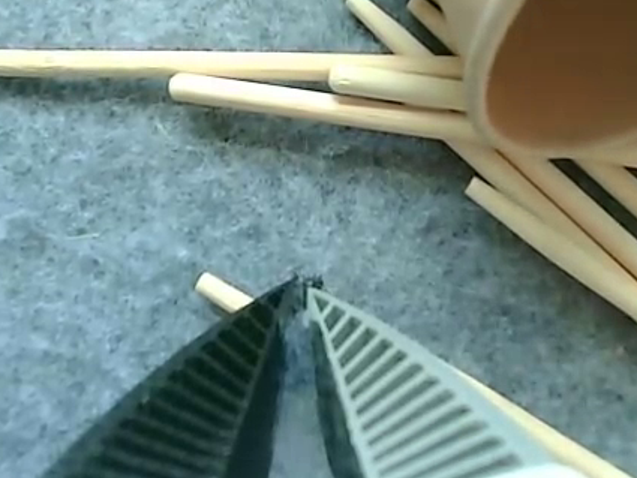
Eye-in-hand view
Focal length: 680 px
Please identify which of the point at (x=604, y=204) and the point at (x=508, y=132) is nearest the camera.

The point at (x=508, y=132), by the look of it.

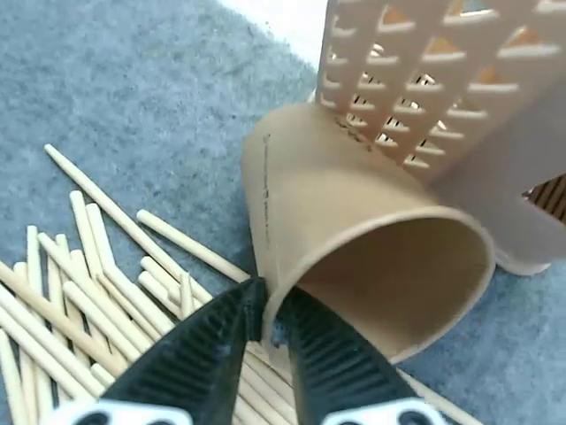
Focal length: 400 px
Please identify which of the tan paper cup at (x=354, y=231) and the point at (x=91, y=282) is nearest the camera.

The tan paper cup at (x=354, y=231), by the look of it.

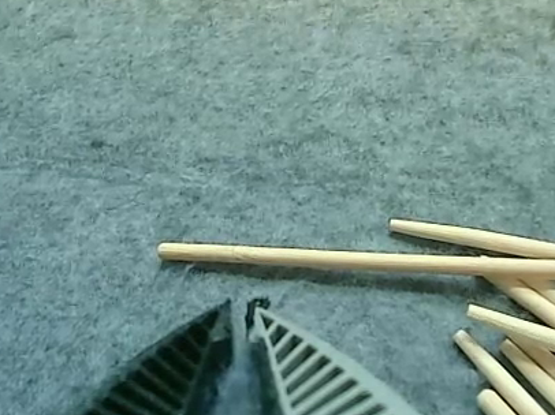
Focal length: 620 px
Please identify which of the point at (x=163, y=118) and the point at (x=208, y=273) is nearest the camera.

The point at (x=208, y=273), by the look of it.

